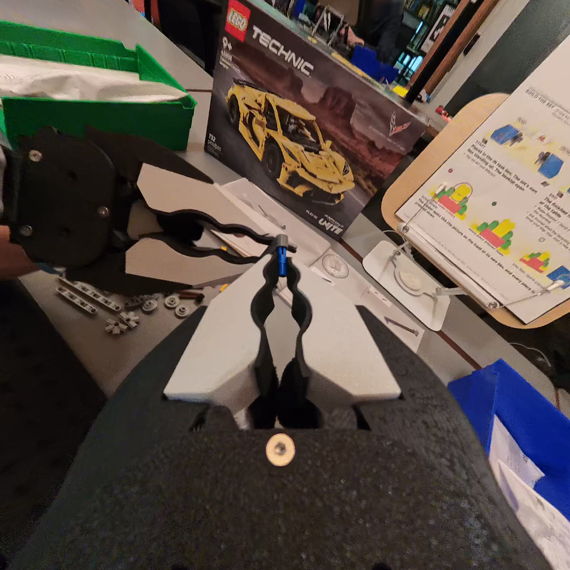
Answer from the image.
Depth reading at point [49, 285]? 12 inches
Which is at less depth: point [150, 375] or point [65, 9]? point [150, 375]
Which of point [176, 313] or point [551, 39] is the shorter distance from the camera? point [176, 313]
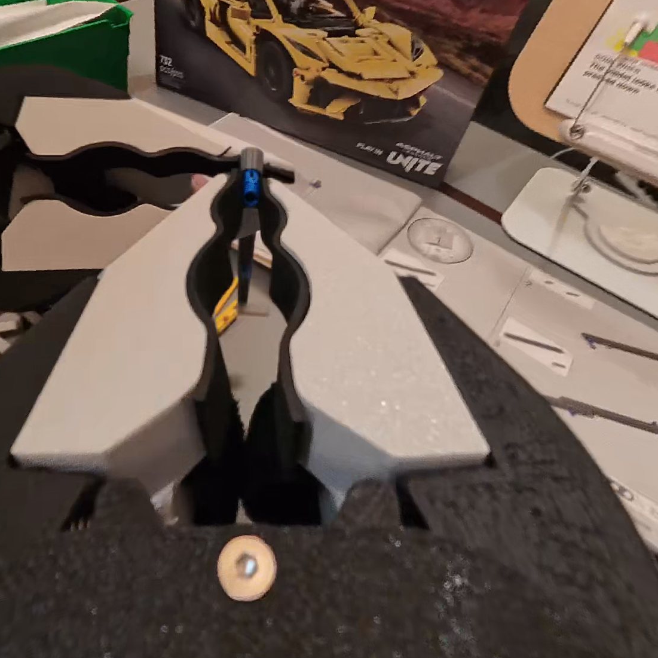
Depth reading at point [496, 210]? 22 inches
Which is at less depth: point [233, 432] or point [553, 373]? point [233, 432]
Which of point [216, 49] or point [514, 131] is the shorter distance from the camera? point [216, 49]
